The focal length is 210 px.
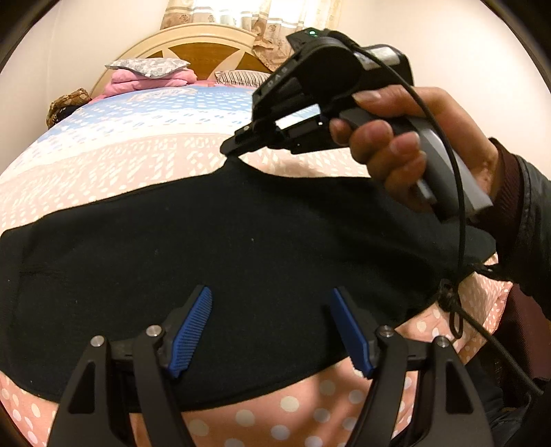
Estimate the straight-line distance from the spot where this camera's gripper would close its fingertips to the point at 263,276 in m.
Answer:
0.008

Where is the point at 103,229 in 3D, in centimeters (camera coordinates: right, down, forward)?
(-13.1, -0.4, 12.9)

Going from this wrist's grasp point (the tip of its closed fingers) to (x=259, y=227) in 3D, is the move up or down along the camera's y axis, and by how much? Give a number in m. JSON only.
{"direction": "up", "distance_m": 0.040}

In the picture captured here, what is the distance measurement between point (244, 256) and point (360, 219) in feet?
0.369

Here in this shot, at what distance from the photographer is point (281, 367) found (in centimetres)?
9.4

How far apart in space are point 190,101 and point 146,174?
504mm

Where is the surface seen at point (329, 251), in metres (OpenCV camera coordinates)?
(0.046, 0.013, 0.156)

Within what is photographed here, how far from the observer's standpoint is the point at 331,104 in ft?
0.441

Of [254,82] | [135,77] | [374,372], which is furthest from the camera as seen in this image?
[254,82]

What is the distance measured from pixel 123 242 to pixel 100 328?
6.7 centimetres

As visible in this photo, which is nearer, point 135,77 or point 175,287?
point 175,287

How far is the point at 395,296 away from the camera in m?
0.133

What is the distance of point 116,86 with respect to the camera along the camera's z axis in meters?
0.722

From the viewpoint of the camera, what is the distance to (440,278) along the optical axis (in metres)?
0.148

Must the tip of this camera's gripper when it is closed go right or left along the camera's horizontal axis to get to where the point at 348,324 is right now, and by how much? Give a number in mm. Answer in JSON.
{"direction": "right", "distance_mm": 36}

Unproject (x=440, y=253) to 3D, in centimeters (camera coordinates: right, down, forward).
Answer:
(18.7, 2.1, 17.2)

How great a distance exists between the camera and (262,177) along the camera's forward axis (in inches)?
7.87

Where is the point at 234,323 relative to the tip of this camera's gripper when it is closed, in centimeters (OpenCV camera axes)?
(-1.9, 1.4, -2.4)

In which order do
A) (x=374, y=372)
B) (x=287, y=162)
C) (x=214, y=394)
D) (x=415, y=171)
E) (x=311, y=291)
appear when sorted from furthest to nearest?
1. (x=287, y=162)
2. (x=311, y=291)
3. (x=415, y=171)
4. (x=214, y=394)
5. (x=374, y=372)

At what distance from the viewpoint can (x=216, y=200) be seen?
0.172 metres

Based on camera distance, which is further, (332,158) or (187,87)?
(187,87)

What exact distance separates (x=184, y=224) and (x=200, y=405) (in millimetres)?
122

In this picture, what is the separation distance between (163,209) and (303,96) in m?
0.141

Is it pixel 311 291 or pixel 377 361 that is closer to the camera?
pixel 377 361

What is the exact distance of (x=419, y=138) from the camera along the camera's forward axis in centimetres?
9.3

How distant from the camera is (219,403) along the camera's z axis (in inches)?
2.99

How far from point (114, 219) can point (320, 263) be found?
16.5cm
